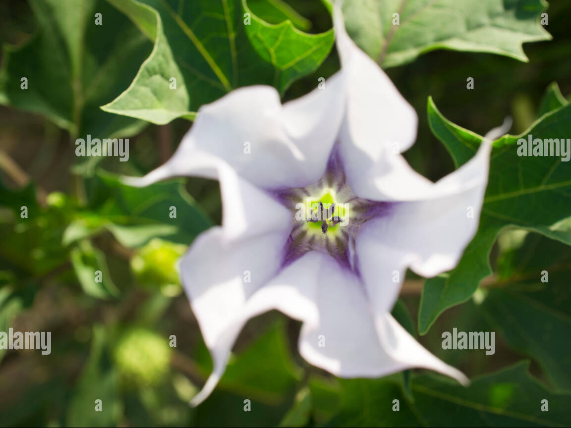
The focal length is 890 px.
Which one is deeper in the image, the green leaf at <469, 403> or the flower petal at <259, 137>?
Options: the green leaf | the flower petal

the green leaf

